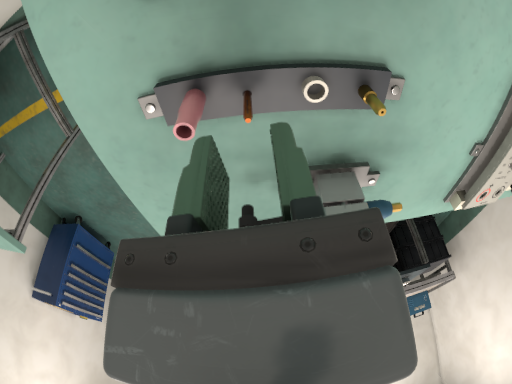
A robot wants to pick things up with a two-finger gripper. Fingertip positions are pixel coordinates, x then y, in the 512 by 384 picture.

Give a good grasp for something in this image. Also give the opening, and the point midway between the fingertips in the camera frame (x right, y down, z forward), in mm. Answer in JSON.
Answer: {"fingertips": [[290, 51], [290, 118]], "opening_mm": 64, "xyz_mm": [29, -86, 170]}

